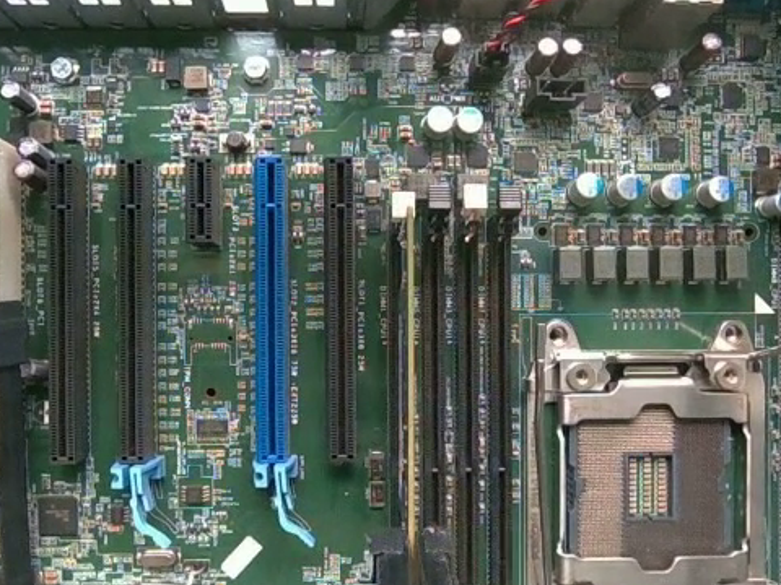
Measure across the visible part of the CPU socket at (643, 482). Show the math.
Physical size ≈ 7.6 cm
Endpoints: (529, 482), (765, 484)
Apparent size = √((765 - 529)² + (484 - 482)²) = 236 px
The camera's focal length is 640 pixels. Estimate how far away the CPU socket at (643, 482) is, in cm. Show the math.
Distance from the camera = focal length × physical size / apparent size = 640 × 7.6 / 236 = 20.6 cm
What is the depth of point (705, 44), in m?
0.19
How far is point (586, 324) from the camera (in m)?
0.20
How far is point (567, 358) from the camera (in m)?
0.20
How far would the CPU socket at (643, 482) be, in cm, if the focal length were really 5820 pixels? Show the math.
Distance from the camera = focal length × physical size / apparent size = 5820 × 7.6 / 236 = 187.4 cm
